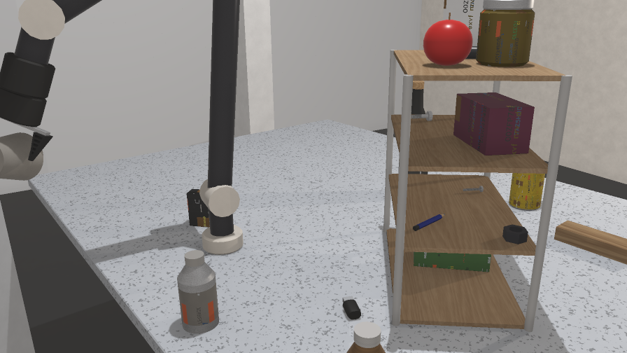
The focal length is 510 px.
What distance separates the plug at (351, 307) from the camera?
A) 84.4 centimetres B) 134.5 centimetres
A
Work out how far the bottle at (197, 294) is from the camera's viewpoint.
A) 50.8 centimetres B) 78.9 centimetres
B
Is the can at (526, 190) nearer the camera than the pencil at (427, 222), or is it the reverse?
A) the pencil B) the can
A
